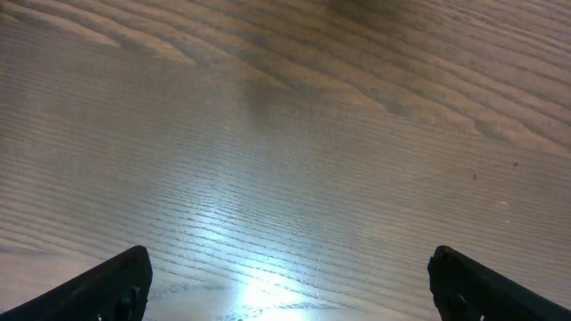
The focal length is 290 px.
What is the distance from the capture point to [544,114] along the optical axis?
0.250 meters

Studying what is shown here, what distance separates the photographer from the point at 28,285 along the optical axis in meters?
0.249

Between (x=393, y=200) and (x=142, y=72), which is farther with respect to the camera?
(x=393, y=200)

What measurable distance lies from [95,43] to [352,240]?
0.882ft

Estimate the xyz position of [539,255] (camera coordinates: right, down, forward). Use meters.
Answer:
(0.235, 0.088, 0.268)

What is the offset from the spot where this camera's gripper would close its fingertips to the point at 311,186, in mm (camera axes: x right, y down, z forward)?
(21, -12, 155)

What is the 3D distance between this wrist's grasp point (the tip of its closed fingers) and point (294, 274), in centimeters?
17.7

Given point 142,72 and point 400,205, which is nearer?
point 142,72

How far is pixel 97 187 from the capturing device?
24.2cm

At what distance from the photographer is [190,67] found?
0.233m

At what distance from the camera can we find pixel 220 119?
240 millimetres

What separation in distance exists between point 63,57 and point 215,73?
0.120 m

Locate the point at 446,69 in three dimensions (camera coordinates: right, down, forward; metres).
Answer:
(0.133, -0.077, 0.241)

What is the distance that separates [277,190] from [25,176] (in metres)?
0.210

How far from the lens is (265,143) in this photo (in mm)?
244

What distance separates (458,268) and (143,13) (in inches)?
10.34

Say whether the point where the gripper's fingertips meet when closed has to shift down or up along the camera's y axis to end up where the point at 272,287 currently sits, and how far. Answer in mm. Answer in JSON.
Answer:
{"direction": "down", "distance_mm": 80}

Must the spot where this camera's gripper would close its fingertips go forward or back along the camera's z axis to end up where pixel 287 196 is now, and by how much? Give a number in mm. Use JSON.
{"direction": "forward", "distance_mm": 155}

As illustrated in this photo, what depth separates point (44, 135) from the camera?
235mm

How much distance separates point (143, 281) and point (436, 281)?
0.306 ft

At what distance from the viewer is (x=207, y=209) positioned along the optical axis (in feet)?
0.814

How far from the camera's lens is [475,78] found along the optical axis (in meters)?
0.243

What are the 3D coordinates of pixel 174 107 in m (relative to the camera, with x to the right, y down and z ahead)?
(-0.093, -0.044, 0.237)

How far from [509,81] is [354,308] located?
0.242m
